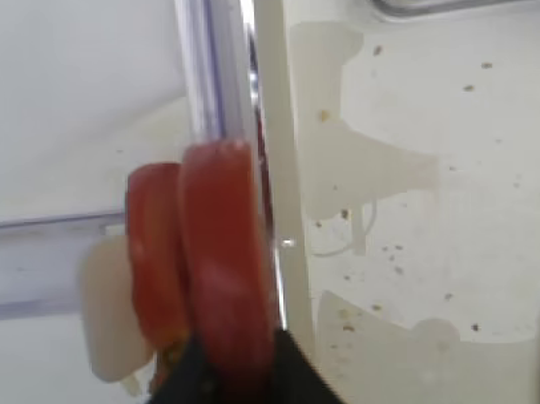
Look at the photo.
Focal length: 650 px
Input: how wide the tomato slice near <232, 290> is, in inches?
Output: around 0.5 in
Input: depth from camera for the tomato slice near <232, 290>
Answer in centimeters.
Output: around 10.5 cm
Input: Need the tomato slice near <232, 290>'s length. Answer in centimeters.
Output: around 4.3 cm
